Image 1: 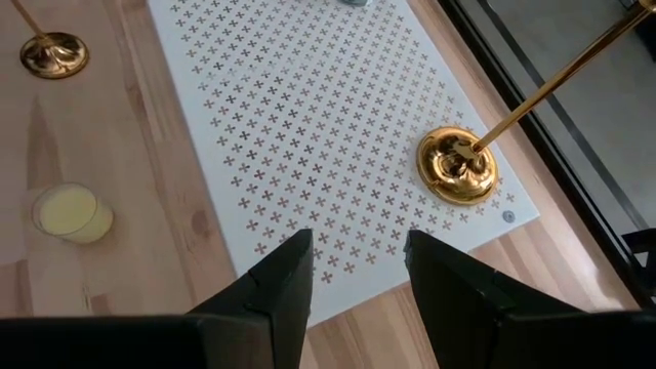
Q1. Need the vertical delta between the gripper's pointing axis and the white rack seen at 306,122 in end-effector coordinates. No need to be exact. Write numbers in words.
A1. Up by twelve millimetres

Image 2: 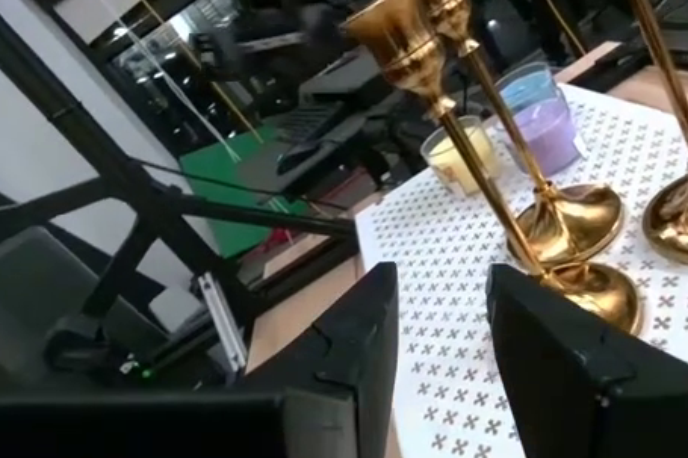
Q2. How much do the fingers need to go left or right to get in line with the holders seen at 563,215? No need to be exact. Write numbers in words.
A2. Right by seventy-four millimetres

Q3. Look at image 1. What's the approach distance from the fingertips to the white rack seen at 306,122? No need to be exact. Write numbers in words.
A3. One hundred fifty-eight millimetres

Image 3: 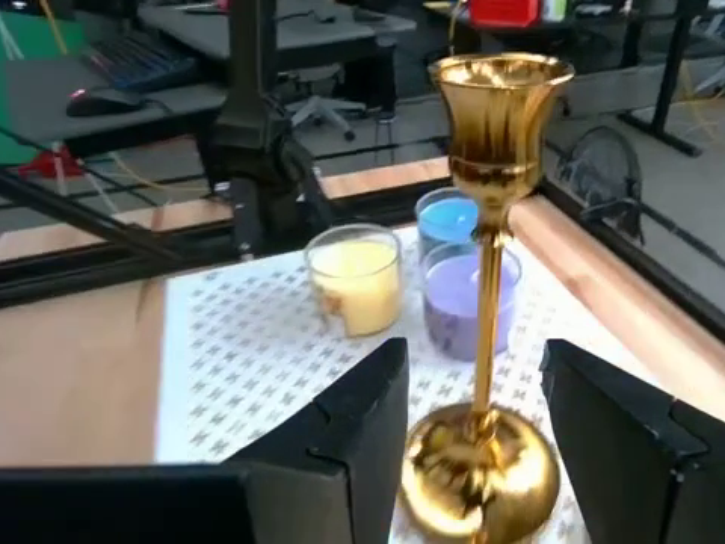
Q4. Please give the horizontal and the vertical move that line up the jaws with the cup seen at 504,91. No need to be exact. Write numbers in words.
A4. Right by four millimetres, up by fifty-five millimetres

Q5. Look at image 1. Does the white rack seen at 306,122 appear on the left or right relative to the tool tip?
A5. Left

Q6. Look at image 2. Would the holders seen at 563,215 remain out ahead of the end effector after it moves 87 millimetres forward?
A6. Yes

